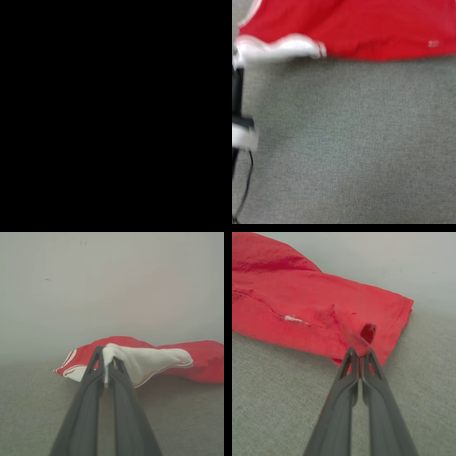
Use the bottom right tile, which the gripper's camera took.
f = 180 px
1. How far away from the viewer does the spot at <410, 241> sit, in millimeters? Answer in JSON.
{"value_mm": 341}
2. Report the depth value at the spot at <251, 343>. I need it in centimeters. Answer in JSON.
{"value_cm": 21}
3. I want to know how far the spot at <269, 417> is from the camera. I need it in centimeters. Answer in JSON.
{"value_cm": 16}
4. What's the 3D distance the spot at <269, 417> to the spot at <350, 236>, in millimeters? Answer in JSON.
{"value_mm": 389}
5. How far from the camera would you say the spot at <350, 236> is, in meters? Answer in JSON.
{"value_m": 0.39}
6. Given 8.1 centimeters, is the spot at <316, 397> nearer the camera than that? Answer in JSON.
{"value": false}
